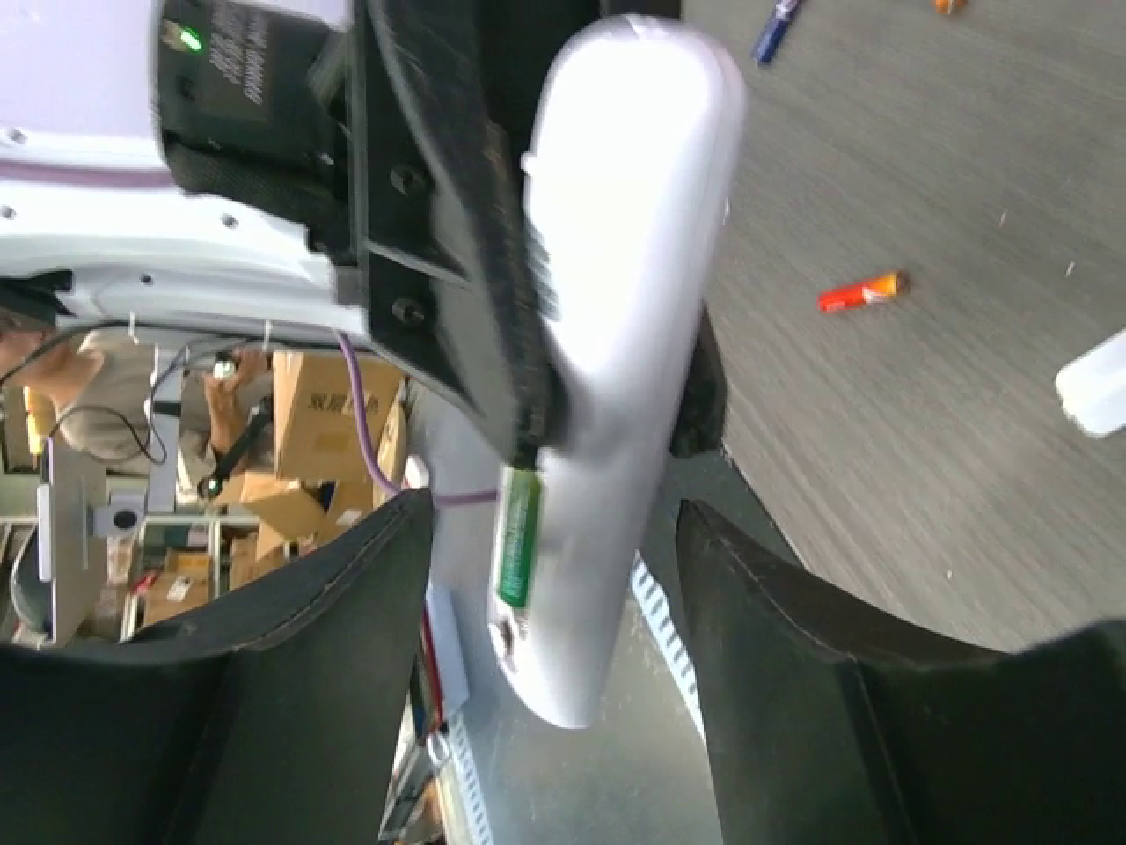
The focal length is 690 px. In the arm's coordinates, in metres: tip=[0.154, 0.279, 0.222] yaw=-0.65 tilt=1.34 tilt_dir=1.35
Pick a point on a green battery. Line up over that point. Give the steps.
Green battery: pixel (521, 492)
Where the gripper would land: (552, 505)
Gap right in the image ≈ 0.009 m (measured in the arm's xy plane; from this camera angle, the point appears left of the landing spot)
Gap up in the image ≈ 0.001 m
Image right, in the arm's axes = (cos(yaw), sin(yaw)) = (cos(-0.65), sin(-0.65)) = (0.796, -0.605)
Image up, in the arm's axes = (-sin(yaw), cos(yaw)) = (0.605, 0.796)
Move = gap right × image right + gap up × image up = 0.009 × (0.796, -0.605) + 0.001 × (0.605, 0.796) = (0.008, -0.005) m
Goal = tip + move = (0.154, 0.279) + (0.008, -0.005) = (0.162, 0.274) m
Distance to move = √(0.008² + (-0.005)²) = 0.009 m
Lined up before moving (within 0.02 m)? 0.009 < 0.02, so yes
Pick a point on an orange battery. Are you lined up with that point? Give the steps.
Orange battery: pixel (877, 289)
Where the gripper would land: (552, 505)
Gap right in the image ≈ -0.049 m (measured in the arm's xy plane; from this camera angle, the point appears right of the landing spot)
Gap up in the image ≈ 0.109 m
Image right, in the arm's axes = (cos(yaw), sin(yaw)) = (cos(-0.65), sin(-0.65)) = (0.796, -0.605)
Image up, in the arm's axes = (-sin(yaw), cos(yaw)) = (0.605, 0.796)
Move = gap right × image right + gap up × image up = -0.049 × (0.796, -0.605) + 0.109 × (0.605, 0.796) = (0.027, 0.116) m
Goal = tip + move = (0.154, 0.279) + (0.027, 0.116) = (0.181, 0.395) m
Distance to move = √(0.027² + 0.116²) = 0.119 m
Lined up (within 0.02 m)? 0.119 ≥ 0.02, so no
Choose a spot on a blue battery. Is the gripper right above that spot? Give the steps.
Blue battery: pixel (764, 48)
Where the gripper would land: (552, 505)
Gap right in the image ≈ -0.100 m (measured in the arm's xy plane; from this camera angle, the point appears right of the landing spot)
Gap up in the image ≈ 0.271 m
Image right, in the arm's axes = (cos(yaw), sin(yaw)) = (cos(-0.65), sin(-0.65)) = (0.796, -0.605)
Image up, in the arm's axes = (-sin(yaw), cos(yaw)) = (0.605, 0.796)
Move = gap right × image right + gap up × image up = -0.100 × (0.796, -0.605) + 0.271 × (0.605, 0.796) = (0.084, 0.276) m
Goal = tip + move = (0.154, 0.279) + (0.084, 0.276) = (0.238, 0.555) m
Distance to move = √(0.084² + 0.276²) = 0.288 m
Lined up (within 0.02 m)? 0.288 ≥ 0.02, so no
